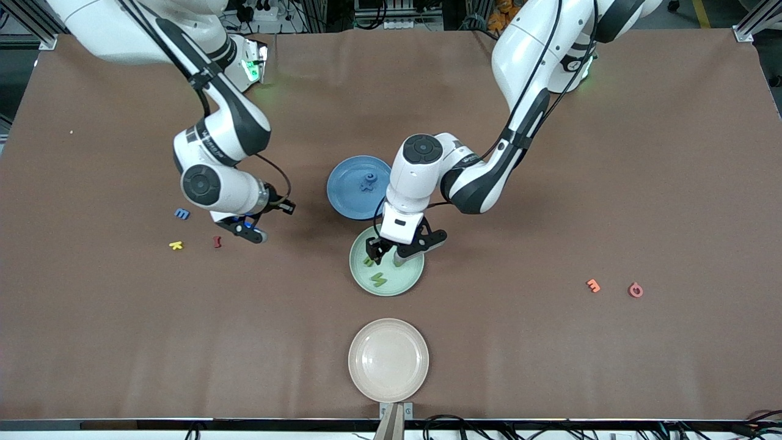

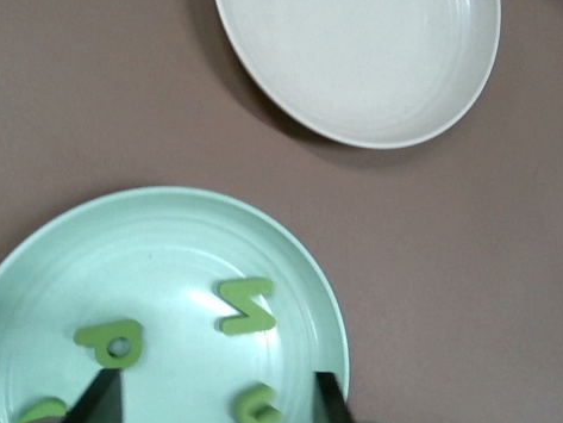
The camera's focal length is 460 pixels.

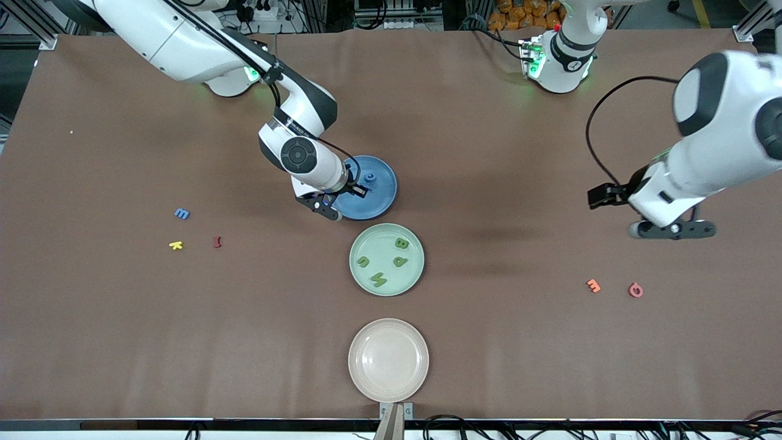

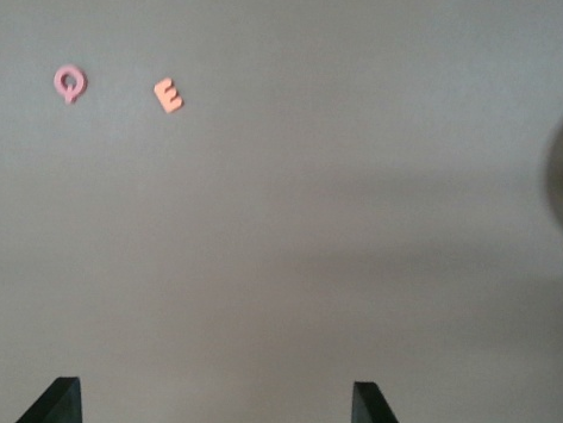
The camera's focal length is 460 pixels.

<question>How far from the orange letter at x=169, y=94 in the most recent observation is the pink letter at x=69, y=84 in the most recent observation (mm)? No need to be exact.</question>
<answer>113</answer>
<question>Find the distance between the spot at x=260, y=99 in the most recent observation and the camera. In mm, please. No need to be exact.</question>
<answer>522</answer>
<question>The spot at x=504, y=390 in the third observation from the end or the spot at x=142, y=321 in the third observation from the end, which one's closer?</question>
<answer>spot at x=142, y=321 in the third observation from the end</answer>
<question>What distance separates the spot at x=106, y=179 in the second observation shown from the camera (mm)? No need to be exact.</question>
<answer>240</answer>
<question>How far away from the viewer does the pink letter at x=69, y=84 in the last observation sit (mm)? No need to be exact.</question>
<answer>502</answer>
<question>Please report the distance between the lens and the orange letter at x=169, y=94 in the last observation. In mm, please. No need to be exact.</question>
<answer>508</answer>
